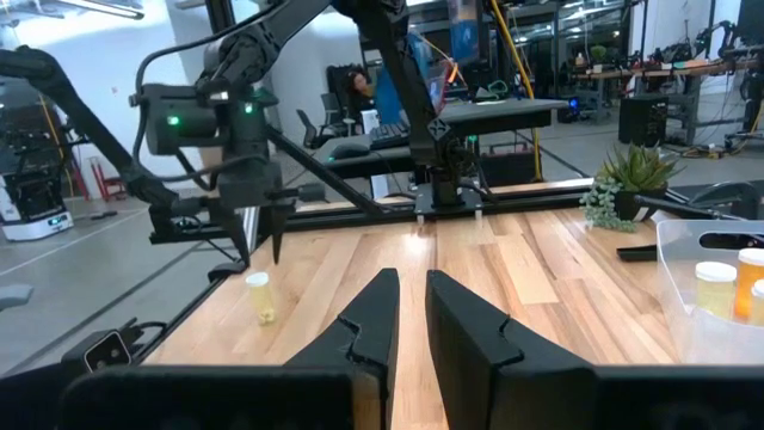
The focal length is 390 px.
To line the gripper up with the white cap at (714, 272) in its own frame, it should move 10.9 inches right and 4.1 inches down.
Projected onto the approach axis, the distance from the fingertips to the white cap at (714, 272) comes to 7.7 inches.
